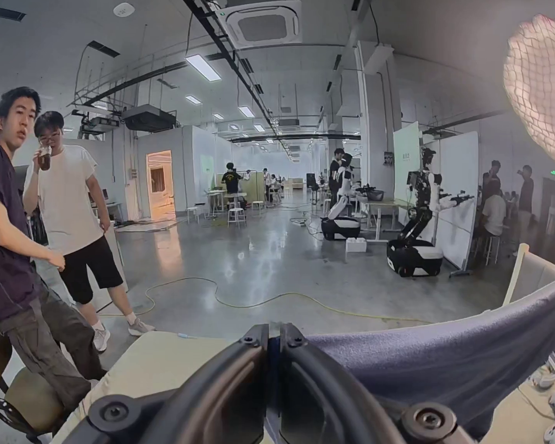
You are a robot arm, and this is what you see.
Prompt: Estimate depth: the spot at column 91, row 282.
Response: Around 1.53 metres

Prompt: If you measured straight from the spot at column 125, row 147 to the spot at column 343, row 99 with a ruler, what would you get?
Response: Around 6.74 metres

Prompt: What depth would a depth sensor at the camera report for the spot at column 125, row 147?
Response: Around 5.51 metres

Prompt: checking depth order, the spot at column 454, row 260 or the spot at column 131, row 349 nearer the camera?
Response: The spot at column 131, row 349

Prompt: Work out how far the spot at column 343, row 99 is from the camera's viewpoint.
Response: Around 5.72 metres

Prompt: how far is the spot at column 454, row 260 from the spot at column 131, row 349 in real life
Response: Around 3.37 metres

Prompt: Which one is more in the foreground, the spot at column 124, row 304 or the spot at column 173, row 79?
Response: The spot at column 124, row 304

